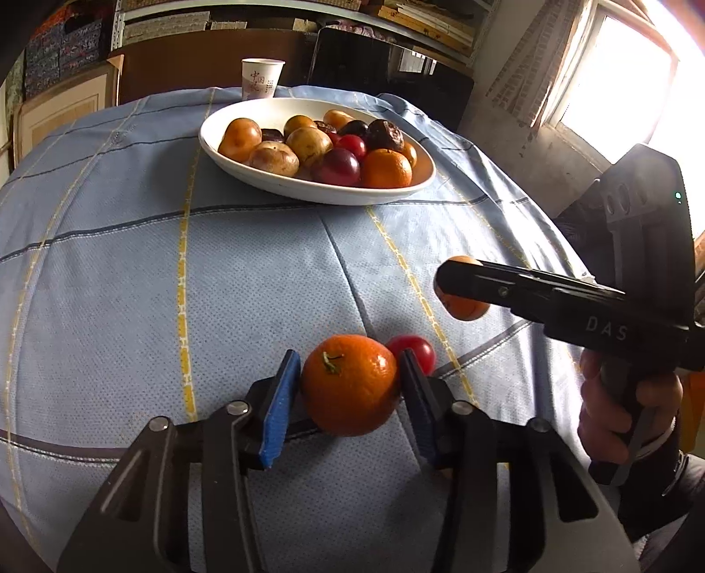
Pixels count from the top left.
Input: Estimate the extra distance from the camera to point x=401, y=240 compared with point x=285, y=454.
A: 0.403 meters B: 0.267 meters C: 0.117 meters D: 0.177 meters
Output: C
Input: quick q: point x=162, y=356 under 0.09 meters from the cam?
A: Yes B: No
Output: B
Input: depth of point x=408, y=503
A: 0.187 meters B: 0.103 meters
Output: B
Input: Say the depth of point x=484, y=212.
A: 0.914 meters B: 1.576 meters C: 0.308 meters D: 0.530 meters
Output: C
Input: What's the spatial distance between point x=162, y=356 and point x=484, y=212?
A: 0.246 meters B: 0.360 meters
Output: B
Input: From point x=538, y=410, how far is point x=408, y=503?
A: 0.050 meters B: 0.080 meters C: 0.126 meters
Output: C
